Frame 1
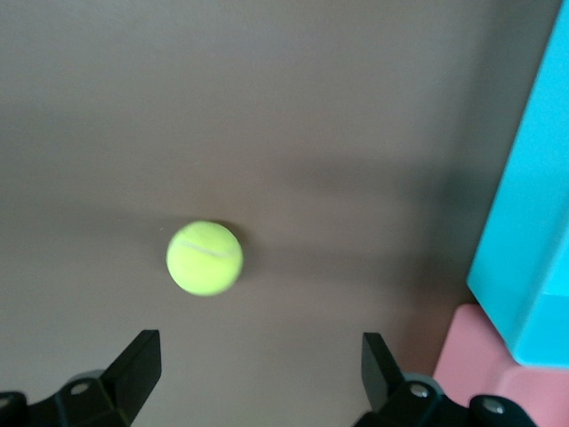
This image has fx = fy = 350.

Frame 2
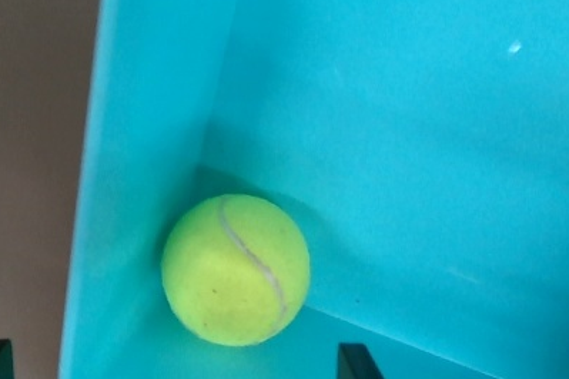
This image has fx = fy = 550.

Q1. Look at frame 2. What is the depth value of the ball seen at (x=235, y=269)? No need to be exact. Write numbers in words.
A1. twenty-two centimetres

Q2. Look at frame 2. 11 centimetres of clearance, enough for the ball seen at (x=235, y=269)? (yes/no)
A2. yes

